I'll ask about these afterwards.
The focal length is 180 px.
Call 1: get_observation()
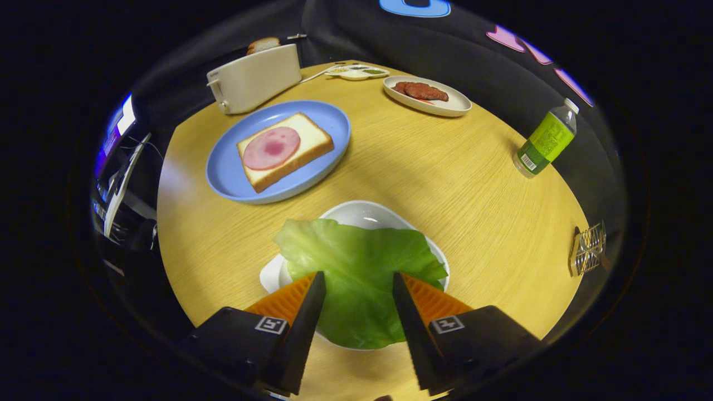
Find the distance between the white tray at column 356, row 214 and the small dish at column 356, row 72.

~48.9 cm

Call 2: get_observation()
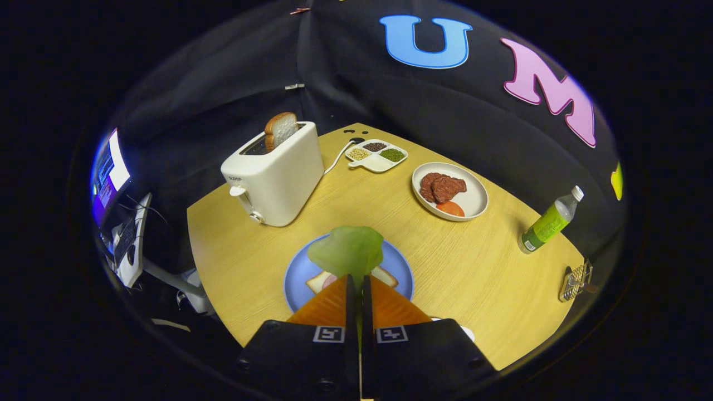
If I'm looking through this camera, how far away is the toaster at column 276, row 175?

~26.9 cm

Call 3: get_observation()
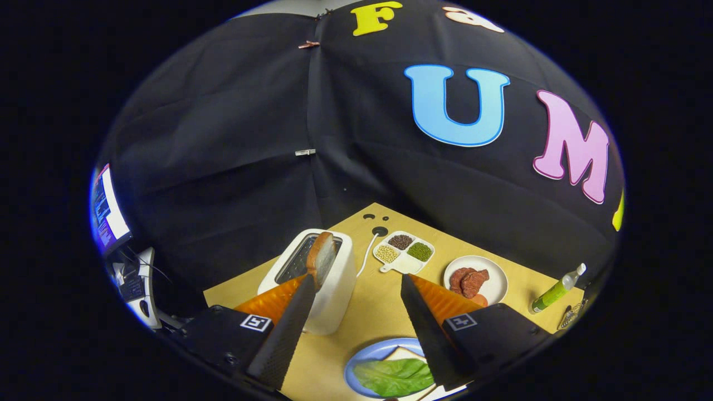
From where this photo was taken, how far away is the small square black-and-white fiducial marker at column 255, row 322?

~6.1 cm

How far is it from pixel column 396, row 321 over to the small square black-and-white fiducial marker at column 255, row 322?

~36.7 cm

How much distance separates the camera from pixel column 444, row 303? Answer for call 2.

~24.7 cm

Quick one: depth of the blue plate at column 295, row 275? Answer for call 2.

~25.9 cm

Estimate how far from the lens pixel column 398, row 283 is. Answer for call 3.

~42.0 cm

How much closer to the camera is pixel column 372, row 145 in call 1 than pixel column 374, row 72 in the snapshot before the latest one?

25.2 cm

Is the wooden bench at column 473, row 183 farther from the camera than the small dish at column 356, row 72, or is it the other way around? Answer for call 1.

the small dish

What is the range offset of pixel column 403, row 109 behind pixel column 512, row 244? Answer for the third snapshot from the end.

~13.1 cm

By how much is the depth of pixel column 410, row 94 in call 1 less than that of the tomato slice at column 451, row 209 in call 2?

8.3 cm

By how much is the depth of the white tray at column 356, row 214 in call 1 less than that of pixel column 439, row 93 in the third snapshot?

23.4 cm

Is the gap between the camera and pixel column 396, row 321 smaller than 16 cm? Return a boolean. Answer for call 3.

false

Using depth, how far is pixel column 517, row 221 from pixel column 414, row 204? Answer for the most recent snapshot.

~39.7 cm

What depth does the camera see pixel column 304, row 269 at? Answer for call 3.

~29.5 cm

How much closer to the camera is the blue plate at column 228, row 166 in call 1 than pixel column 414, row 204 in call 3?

48.3 cm

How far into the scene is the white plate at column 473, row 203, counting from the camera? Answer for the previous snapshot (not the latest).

~38.7 cm

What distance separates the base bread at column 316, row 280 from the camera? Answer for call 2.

~24.9 cm

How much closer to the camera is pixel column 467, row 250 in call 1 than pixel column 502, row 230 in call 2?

16.1 cm

